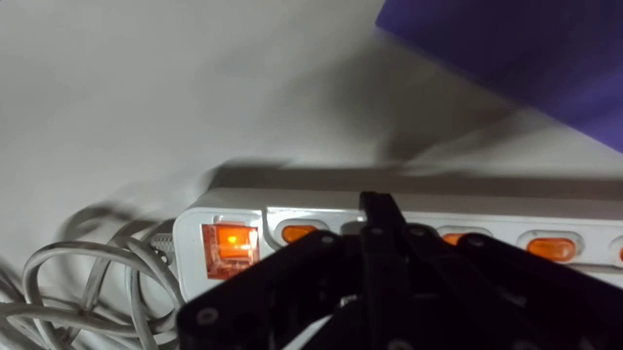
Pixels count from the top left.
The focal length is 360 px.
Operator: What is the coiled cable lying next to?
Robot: The end of the power strip.
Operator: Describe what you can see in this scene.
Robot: A power strip with orange switches lies on a pale surface, with its cord bundled up at one end. A purple, flat-looking item is in the top right corner. The black gripper reaches in from the bottom and hides part of the strip, and shadows fall across the surface.
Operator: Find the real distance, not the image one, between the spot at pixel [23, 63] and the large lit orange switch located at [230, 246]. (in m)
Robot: 0.182
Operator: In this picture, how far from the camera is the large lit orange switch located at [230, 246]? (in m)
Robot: 0.203
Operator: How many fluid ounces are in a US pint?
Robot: There are 16 US fluid ounces in a US pint.
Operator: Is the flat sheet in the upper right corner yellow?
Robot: No, it's purple.
